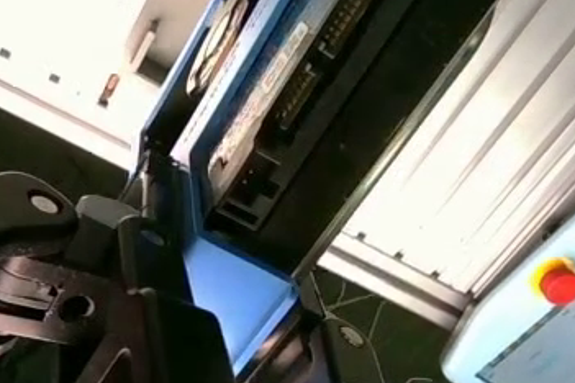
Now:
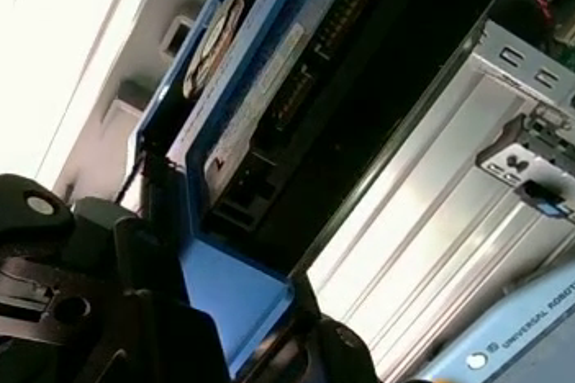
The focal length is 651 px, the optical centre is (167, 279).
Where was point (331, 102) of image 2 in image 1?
moved
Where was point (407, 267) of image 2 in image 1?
[526, 127]
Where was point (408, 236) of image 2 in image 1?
[531, 87]
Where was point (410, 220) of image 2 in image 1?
[535, 67]
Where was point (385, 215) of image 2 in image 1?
[508, 60]
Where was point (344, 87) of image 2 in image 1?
moved
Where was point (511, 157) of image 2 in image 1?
out of view
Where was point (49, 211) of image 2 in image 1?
on the gripper
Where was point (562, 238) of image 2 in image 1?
out of view
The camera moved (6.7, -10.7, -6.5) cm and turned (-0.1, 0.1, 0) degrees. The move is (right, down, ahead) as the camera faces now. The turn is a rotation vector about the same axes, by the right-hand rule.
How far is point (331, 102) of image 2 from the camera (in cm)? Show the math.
In image 1: it moved, so can't triangulate
Depth ≈ 12.1 cm
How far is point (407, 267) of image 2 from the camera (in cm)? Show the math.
In image 1: (526, 127)
Lens distortion: small
Corrected for the turn = (526, 127) rotated by (0.1, -0.1, 0) degrees = (525, 126)
Disparity in y = 126 − 267 = -141 px
Pixels from centre = 126 − 279 = -153 px
Depth = (focal length × move down − pixels from centre × move ahead) ÷ disparity = (651 × (-10.7) − (-153) × (-6.5)) ÷ (-141) = (-6965.7 − 994.5) ÷ (-141) = -7960.2 ÷ (-141) = 56.5 cm
